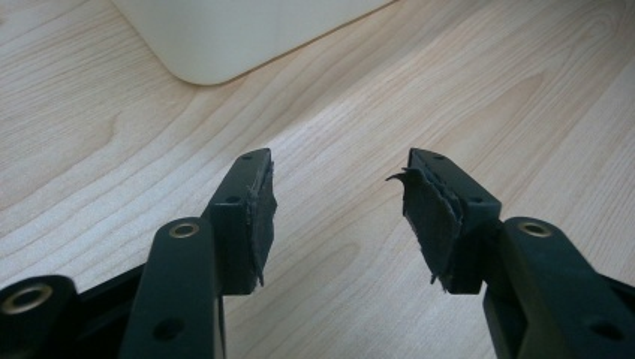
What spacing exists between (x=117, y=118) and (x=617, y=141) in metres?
0.304

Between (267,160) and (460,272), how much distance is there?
0.063 m

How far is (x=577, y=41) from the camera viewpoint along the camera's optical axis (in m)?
0.254

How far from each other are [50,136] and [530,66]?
300mm

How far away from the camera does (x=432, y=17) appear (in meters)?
0.241

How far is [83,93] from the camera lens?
0.170m

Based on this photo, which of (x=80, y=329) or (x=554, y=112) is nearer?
(x=80, y=329)

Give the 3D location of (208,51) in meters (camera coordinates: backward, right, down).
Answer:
(-0.159, -0.053, -0.063)

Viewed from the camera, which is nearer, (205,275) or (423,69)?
(205,275)

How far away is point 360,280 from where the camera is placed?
0.488ft

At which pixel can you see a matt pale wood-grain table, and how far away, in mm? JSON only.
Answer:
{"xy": [479, 90], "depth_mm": 214}

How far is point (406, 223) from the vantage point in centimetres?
16.5

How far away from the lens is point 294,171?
0.168 meters

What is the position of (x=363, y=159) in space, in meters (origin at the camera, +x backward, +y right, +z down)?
(-0.177, 0.025, -0.011)

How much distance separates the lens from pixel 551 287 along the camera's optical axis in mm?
57

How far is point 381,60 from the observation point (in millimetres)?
213

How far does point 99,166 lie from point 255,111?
0.081m

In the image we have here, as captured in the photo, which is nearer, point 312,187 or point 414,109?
point 312,187
